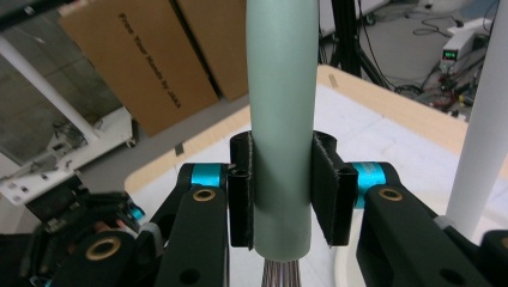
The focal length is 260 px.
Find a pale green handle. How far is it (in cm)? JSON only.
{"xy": [283, 26], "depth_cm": 7.2}
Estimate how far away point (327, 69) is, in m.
0.680
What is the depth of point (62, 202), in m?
0.320
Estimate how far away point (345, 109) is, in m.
0.512
